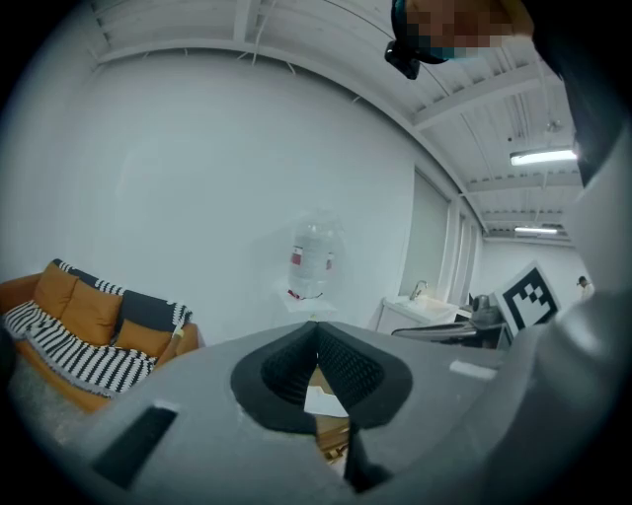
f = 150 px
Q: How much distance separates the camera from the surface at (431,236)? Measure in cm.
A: 200.1 cm.
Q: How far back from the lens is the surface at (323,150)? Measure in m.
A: 1.030 m.
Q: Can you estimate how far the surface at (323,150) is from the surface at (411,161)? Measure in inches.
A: 49.0 in.
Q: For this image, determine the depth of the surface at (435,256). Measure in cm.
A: 212.8 cm.
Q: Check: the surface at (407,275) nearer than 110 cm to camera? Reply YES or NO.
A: NO.
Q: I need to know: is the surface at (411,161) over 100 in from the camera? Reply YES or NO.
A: NO.
